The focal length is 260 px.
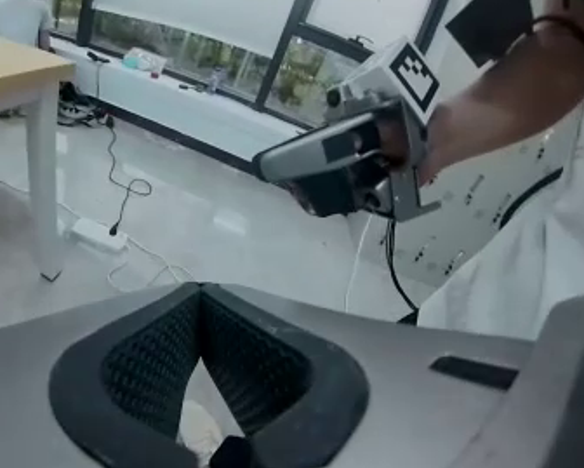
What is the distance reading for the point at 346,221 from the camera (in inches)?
61.74

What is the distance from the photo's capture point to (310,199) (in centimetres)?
24.1

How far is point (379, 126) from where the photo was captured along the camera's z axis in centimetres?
20.7

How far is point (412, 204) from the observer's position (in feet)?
0.814

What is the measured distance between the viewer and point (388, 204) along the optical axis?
9.57 inches

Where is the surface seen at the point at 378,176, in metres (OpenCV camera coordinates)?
(0.075, -0.046, 0.235)

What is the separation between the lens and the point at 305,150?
195mm

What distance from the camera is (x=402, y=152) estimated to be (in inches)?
8.45

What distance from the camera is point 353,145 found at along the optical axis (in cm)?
20.1

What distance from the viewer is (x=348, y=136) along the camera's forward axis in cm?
19.7

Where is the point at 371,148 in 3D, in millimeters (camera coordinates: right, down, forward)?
(66, -65, 213)

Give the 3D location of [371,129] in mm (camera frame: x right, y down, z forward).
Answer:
(66, -78, 206)
